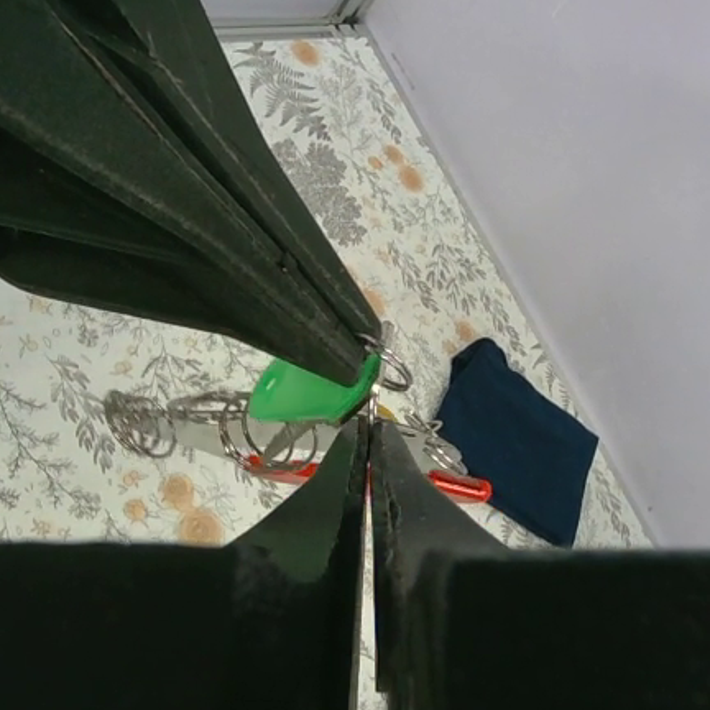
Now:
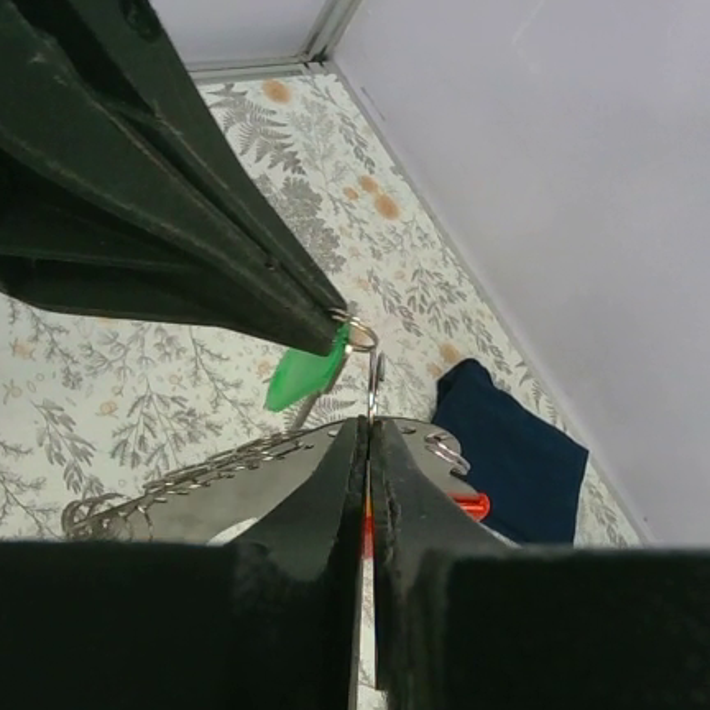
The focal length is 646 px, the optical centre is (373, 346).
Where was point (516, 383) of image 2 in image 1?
[531, 365]
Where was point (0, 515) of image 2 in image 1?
[13, 467]
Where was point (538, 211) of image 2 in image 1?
[565, 192]
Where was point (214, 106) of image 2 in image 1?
[241, 64]
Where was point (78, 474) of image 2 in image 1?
[90, 431]
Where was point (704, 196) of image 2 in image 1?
out of view
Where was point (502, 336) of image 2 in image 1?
[519, 316]
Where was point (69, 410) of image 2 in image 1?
[84, 367]
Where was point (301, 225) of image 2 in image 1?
[324, 193]
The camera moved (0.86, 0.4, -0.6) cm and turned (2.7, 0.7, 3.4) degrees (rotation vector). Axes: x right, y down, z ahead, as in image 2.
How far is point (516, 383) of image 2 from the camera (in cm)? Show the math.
Match in image 1: (531, 365)
Lens distortion: small
Without the rotation = (531, 365) rotated by (-2.7, -0.7, -3.4) degrees = (525, 386)
Shift in x = 525 - 516 = 9 px, too small to triangulate
Depth by eye ≈ 85.5 cm
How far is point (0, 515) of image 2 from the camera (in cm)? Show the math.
Match in image 1: (13, 467)
Lens distortion: small
Without the rotation = (13, 467) rotated by (-2.7, -0.7, -3.4) degrees = (7, 522)
Shift in x = 7 - 0 = 7 px, too small to triangulate
Depth by eye ≈ 49.7 cm
